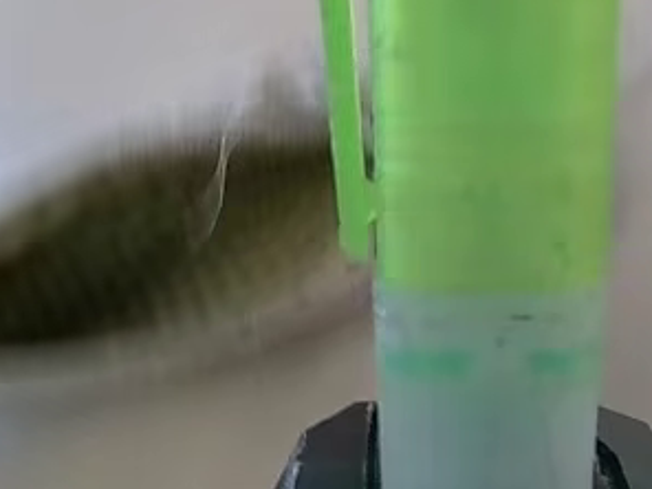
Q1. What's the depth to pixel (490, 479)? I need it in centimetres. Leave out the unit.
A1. 5.7

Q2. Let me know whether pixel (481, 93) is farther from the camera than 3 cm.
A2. Yes.

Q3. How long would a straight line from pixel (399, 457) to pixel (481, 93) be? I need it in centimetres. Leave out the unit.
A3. 2.5

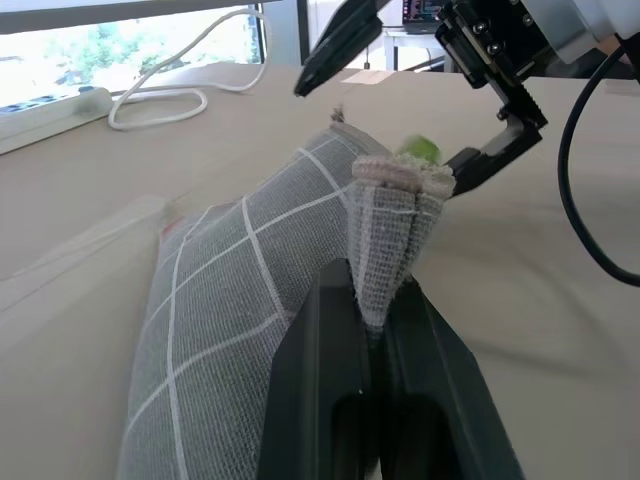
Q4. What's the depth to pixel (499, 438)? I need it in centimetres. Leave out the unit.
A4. 5.4

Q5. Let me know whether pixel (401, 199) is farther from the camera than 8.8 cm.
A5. No.

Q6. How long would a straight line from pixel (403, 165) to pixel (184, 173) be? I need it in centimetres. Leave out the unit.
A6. 30.7

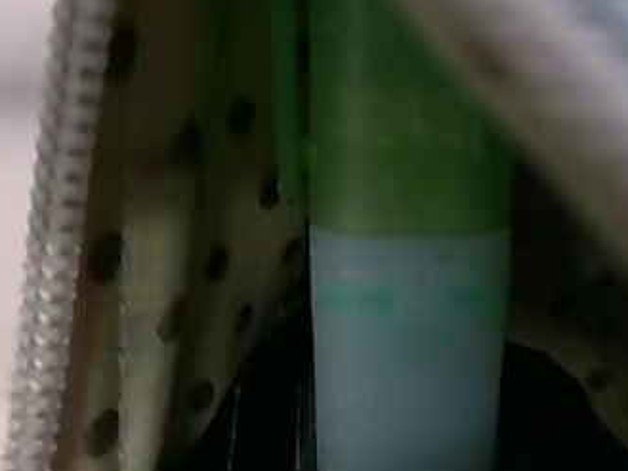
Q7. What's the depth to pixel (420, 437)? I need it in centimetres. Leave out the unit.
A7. 6.1

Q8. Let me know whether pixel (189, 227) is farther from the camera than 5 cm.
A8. Yes.

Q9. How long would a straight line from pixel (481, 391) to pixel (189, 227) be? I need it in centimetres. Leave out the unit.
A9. 2.9

